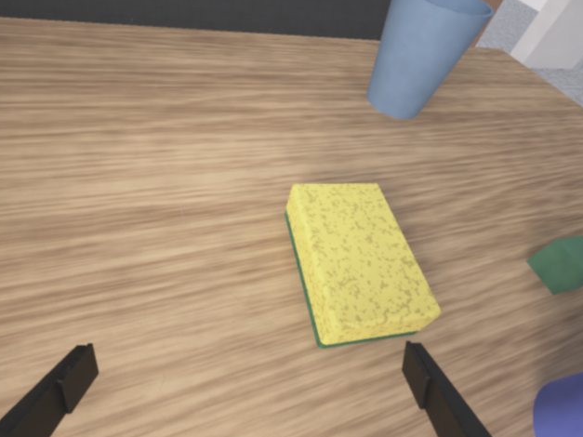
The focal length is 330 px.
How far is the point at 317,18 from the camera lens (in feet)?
1.953

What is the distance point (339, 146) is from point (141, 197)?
169 mm

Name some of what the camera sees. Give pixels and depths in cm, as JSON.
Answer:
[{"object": "sponge", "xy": [355, 265], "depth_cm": 17.6}, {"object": "block", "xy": [562, 264], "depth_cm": 22.4}, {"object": "cup", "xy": [421, 49], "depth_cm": 28.4}]

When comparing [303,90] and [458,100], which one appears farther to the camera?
[458,100]

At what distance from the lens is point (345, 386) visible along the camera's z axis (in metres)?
0.164

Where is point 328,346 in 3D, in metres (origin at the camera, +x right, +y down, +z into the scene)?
(0.019, 0.067, 0.171)

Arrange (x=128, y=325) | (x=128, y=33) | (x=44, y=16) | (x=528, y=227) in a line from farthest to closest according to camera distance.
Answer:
(x=44, y=16) > (x=128, y=33) > (x=528, y=227) > (x=128, y=325)

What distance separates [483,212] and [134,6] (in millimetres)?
548

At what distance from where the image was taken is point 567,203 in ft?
1.011

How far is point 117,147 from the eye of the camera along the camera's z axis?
236mm

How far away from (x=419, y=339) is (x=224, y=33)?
0.384 m

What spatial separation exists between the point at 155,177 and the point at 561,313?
0.292 m

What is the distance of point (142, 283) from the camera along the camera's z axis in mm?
177

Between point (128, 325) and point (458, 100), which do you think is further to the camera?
point (458, 100)

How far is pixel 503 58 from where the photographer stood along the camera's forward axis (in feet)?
1.754

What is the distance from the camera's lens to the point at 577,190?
32.6cm

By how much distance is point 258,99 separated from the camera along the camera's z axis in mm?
313

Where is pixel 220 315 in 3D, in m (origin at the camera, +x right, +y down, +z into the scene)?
(-0.038, 0.052, 0.174)
